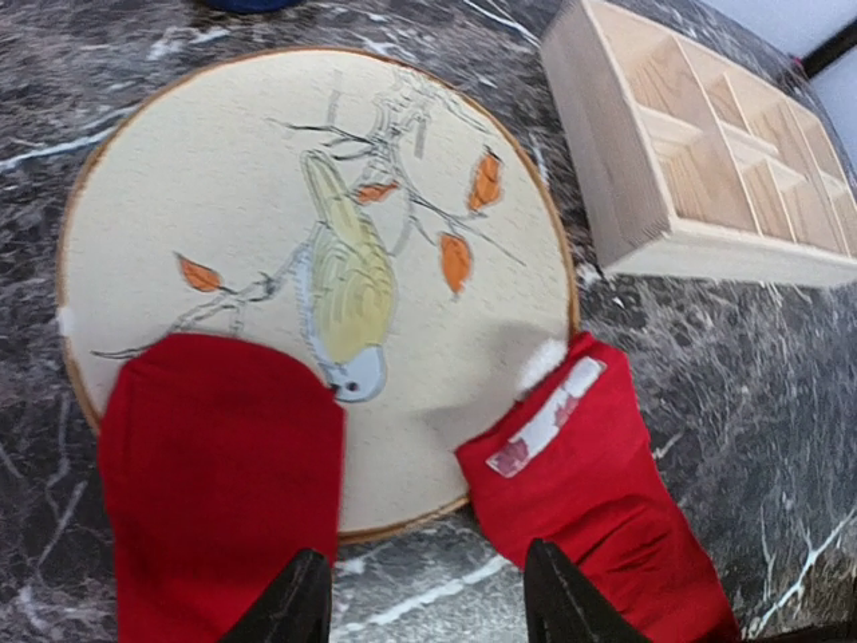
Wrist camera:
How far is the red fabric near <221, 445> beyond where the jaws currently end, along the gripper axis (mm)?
43 millimeters along the approach axis.

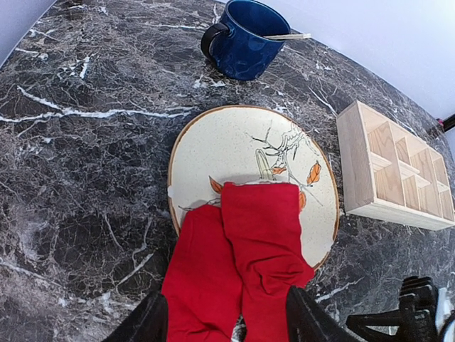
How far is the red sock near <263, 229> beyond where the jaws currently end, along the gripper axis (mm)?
123 millimeters along the approach axis.

